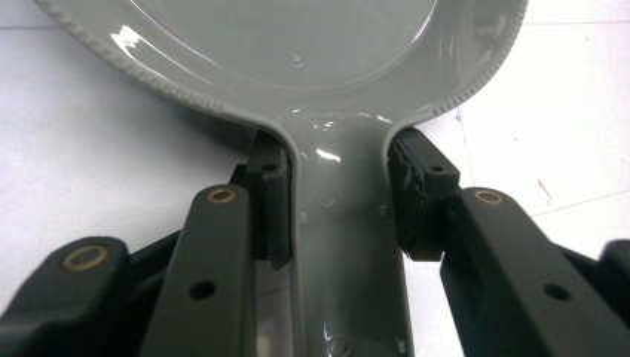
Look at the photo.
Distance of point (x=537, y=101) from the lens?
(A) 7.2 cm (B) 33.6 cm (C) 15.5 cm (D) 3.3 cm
C
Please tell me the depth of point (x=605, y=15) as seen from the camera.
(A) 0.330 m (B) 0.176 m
B
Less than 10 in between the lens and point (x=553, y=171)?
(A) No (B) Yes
B
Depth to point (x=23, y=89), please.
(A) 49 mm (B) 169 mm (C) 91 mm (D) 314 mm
C
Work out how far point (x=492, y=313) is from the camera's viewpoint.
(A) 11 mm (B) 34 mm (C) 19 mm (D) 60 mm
D
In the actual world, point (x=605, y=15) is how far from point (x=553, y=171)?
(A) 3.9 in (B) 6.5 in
A
